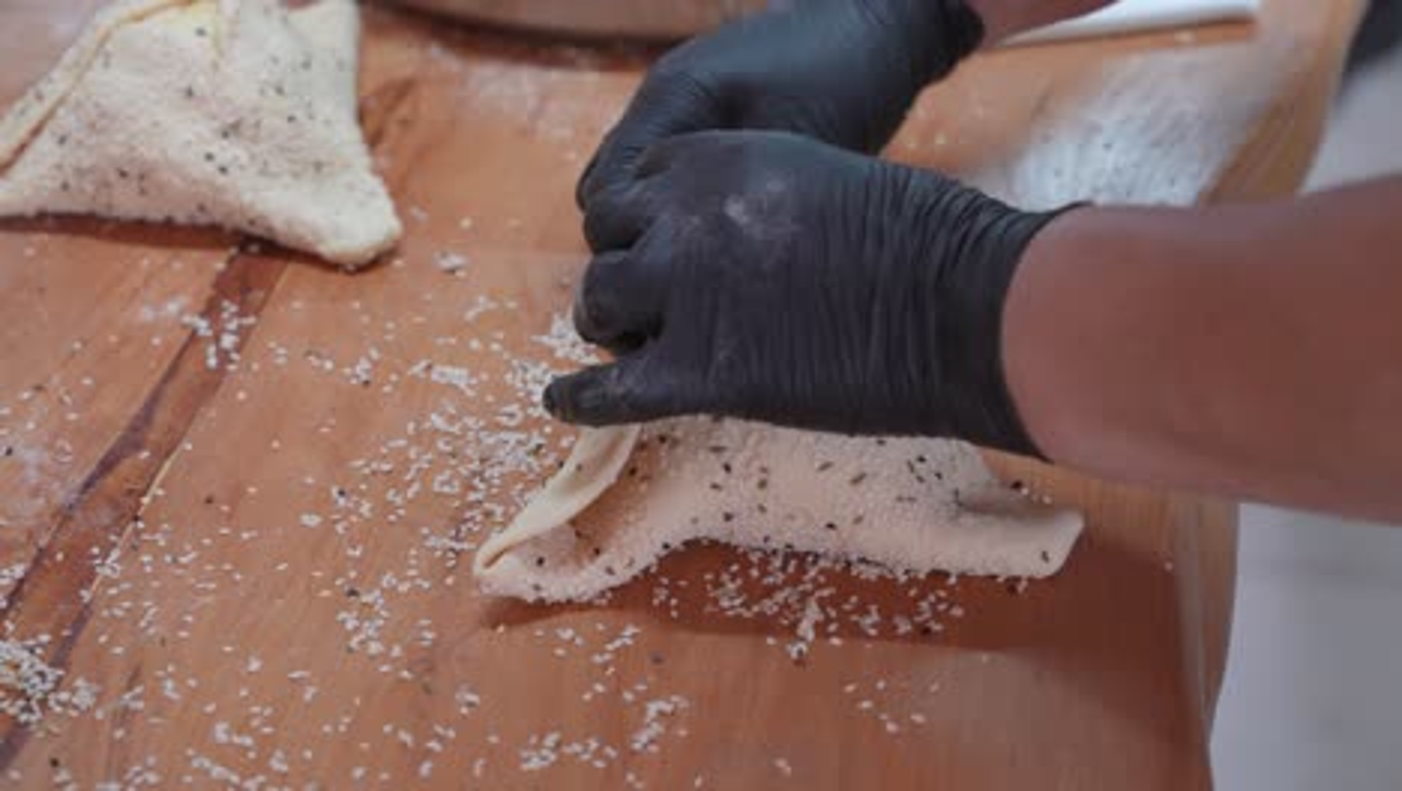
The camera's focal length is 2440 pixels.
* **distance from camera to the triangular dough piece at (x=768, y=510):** 764 mm
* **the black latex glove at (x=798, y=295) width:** 85 mm
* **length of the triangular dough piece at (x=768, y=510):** 187 mm
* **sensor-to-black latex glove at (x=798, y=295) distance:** 740 mm
